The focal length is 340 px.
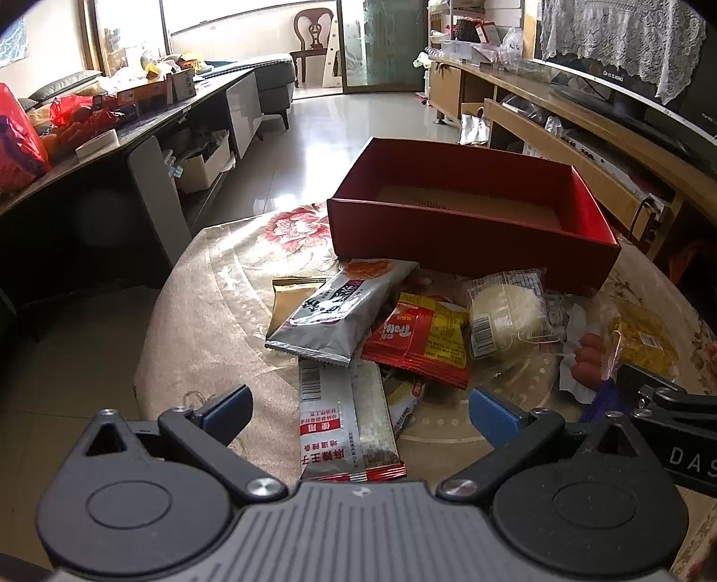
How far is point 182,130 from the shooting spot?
753 millimetres

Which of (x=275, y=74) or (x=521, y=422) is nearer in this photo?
(x=521, y=422)

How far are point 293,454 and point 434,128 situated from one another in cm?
170.7

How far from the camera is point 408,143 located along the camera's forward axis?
0.391 metres

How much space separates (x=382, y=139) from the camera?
0.395 metres

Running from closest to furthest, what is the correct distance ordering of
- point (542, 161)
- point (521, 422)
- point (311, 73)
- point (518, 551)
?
point (518, 551)
point (521, 422)
point (542, 161)
point (311, 73)

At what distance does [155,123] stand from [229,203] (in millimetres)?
539

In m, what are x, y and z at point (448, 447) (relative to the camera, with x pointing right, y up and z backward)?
(0.058, -0.091, -0.207)

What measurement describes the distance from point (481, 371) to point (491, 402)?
0.423 ft

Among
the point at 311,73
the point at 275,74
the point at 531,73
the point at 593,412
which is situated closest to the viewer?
the point at 593,412

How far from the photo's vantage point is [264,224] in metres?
0.388

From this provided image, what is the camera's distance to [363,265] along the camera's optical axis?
0.301 metres

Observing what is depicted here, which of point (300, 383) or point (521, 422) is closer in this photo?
point (521, 422)

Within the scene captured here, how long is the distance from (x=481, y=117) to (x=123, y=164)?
1109 millimetres

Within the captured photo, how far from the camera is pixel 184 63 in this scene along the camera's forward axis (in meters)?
1.236

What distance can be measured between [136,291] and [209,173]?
0.384 meters

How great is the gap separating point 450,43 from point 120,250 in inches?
54.63

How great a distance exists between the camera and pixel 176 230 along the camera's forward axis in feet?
1.838

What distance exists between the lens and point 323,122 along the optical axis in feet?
5.307

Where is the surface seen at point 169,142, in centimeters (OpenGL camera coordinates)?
(-52.1, 45.8, -71.0)

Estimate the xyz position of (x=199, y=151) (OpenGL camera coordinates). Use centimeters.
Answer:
(-46.8, 46.3, -80.4)

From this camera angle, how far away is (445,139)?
1373mm

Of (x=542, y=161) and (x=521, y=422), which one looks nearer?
(x=521, y=422)
